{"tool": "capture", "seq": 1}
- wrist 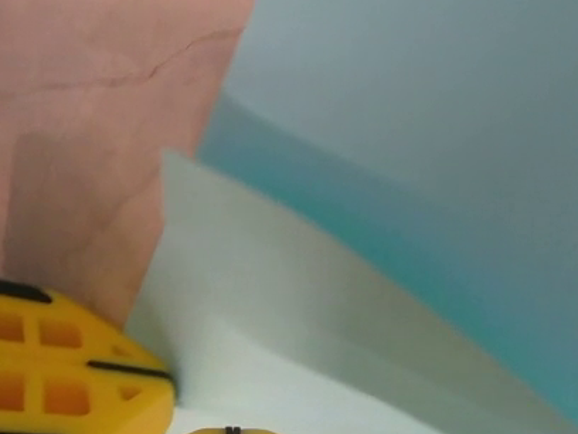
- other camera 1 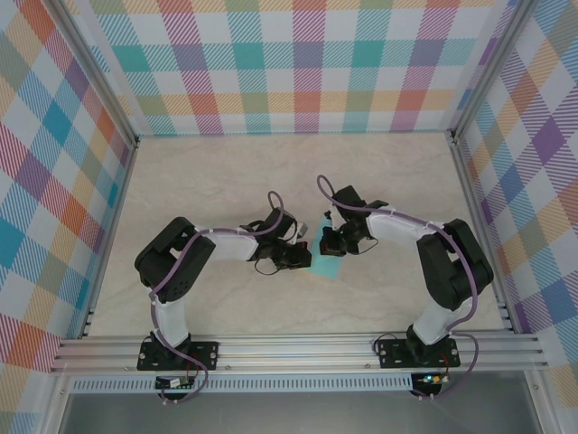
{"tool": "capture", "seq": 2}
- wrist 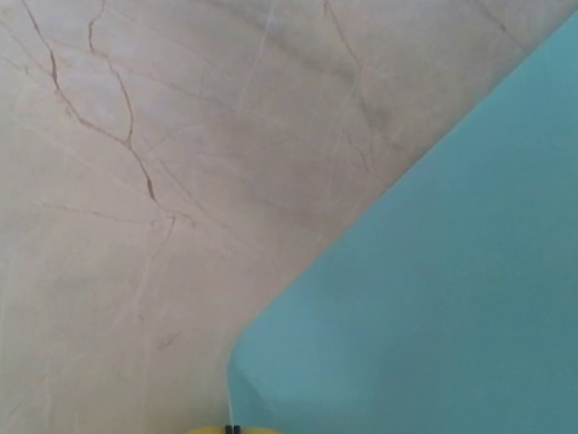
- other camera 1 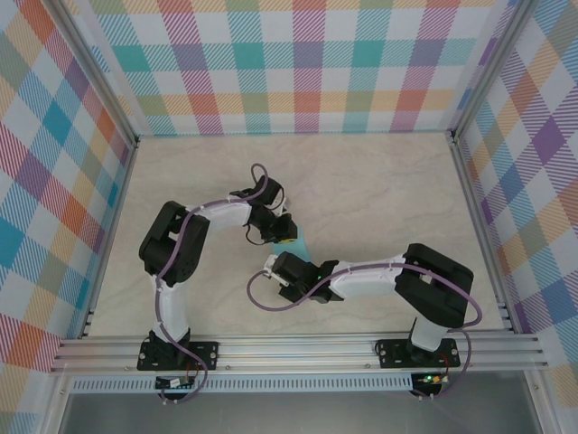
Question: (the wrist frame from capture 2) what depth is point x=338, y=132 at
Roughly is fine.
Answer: It's roughly 0.12 m from the lens.

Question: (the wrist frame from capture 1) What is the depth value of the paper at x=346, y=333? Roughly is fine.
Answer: Close to 0.11 m.

